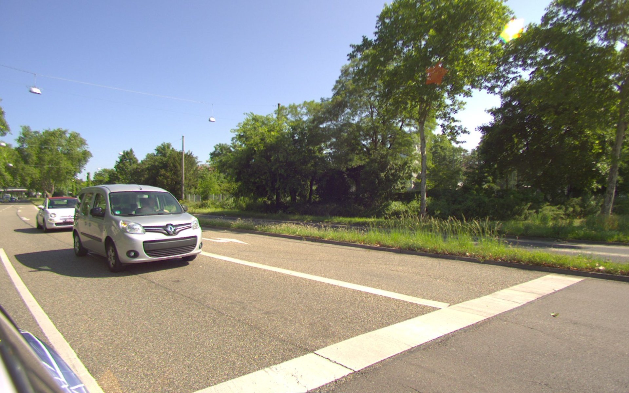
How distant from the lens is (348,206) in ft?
82.2

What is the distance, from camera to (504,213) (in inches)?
791

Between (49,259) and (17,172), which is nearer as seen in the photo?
(49,259)

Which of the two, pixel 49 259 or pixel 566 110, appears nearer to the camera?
pixel 49 259

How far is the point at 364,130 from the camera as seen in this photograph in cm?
2239

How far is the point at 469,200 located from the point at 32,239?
2245 cm

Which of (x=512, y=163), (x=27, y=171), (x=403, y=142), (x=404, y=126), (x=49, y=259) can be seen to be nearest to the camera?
(x=49, y=259)

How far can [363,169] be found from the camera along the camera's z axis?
2651 centimetres

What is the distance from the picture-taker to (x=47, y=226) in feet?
45.3

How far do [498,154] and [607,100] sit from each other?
29.7 ft

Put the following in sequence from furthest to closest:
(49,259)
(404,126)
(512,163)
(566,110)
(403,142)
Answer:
(404,126) > (403,142) > (512,163) > (566,110) > (49,259)

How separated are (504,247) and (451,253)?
111 cm

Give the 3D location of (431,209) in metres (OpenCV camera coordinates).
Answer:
(8.00, 0.87, 21.45)

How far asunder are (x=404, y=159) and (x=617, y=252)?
51.6 ft

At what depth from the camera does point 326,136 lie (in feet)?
72.5

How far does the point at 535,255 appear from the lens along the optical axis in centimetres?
661

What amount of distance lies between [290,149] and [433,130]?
41.9 feet

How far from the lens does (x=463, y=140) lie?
19.5 meters

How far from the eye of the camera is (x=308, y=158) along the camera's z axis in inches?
1146

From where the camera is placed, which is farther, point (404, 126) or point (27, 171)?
point (27, 171)

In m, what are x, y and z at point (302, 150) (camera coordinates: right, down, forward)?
(-0.52, -3.32, 25.09)

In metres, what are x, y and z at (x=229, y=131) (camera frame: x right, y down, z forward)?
(-6.36, -4.96, 26.05)

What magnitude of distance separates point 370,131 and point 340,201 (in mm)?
7036
